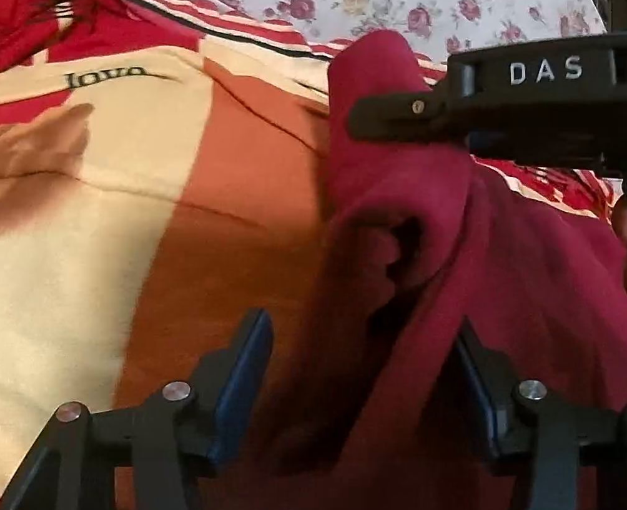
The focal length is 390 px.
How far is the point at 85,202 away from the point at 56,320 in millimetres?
54

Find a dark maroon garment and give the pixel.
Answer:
(490, 273)

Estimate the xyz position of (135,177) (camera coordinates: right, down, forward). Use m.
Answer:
(-0.083, -0.033, 0.160)

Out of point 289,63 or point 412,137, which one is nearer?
point 412,137

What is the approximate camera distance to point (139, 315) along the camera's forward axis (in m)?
0.13

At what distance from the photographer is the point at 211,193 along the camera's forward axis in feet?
0.58

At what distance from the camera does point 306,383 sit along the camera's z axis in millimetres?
120

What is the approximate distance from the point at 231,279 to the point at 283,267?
0.03 m

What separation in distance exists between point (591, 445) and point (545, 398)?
1.6cm

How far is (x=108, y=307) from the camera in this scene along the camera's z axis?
0.13m

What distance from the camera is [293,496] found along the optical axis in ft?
0.34

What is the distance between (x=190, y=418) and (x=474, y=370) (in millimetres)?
66

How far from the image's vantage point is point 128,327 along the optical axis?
12.5 cm

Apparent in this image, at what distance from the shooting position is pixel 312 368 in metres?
0.12

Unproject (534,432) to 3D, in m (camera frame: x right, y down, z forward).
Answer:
(0.042, 0.037, 0.062)

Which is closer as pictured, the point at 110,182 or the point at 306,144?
the point at 110,182

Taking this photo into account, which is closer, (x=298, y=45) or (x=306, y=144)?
(x=306, y=144)

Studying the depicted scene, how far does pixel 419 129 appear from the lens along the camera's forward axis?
0.13m
